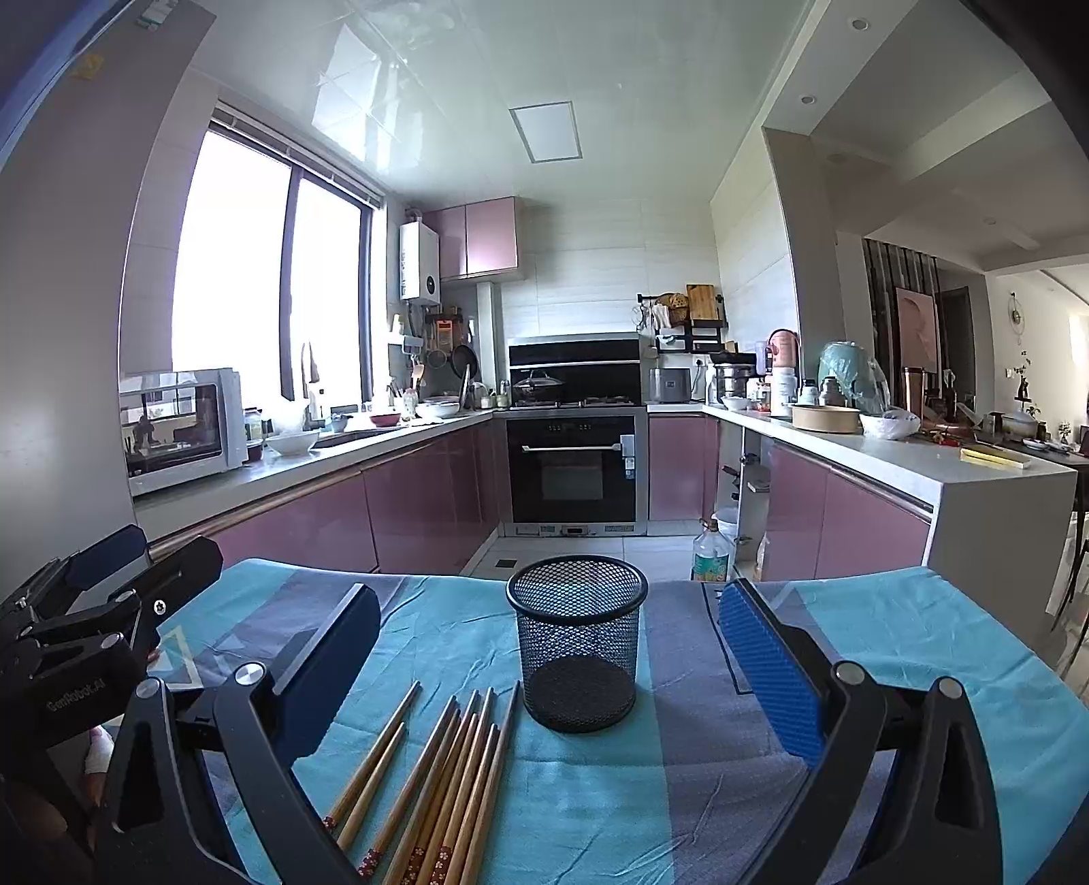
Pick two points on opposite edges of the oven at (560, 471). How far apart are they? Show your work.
Actual span ≈ 84.1 cm
Edges: (507, 471), (646, 471)
Span in the image = 646 - 507 = 139 px
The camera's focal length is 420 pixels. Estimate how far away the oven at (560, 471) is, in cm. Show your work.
Depth = focal length × actual span / span in the image = 420 × 84.1 / 139 = 254.1 cm
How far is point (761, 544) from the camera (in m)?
1.577
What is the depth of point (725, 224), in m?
2.247
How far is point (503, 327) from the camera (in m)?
2.915
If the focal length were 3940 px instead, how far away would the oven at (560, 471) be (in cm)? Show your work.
Depth = focal length × actual span / span in the image = 3940 × 84.1 / 139 = 2383.8 cm
